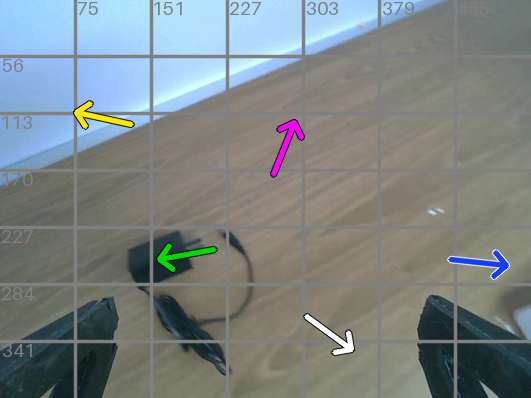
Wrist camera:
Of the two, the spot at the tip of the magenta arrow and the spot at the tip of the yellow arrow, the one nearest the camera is the spot at the tip of the yellow arrow.
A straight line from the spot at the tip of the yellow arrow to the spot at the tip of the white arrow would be 35.5 cm long.
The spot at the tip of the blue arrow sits 32.3 cm from the camera.
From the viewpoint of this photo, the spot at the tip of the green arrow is 26.9 cm away.
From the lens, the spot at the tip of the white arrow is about 28.1 cm away.
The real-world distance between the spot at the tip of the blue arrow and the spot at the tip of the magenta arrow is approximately 26.8 cm.
